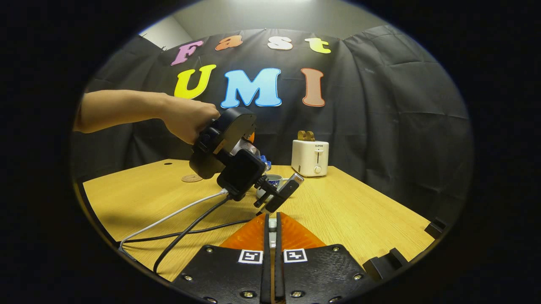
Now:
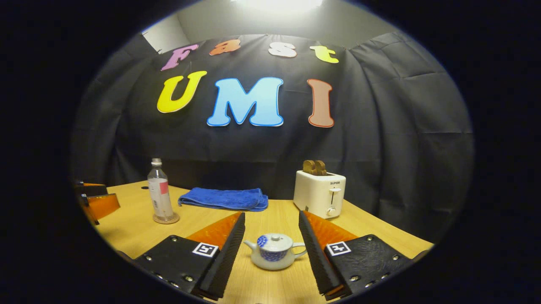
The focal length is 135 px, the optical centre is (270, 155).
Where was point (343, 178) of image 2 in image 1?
[326, 143]
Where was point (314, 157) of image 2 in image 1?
[307, 129]
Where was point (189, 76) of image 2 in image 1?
[200, 69]
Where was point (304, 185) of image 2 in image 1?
[297, 150]
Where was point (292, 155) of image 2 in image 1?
[290, 129]
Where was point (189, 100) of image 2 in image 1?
[203, 89]
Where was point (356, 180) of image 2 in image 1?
[346, 151]
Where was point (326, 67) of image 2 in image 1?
[319, 57]
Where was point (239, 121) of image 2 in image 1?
[246, 103]
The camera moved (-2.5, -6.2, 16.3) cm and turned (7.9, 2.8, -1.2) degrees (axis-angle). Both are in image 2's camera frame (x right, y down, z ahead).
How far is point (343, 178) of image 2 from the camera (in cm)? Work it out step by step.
Match in image 1: (326, 143)
Lens distortion: too large to triangulate
Estimated depth ≈ 38.4 cm
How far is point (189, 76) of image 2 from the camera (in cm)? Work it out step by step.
Match in image 1: (200, 69)
Lens distortion: too large to triangulate
Estimated depth ≈ 54.3 cm
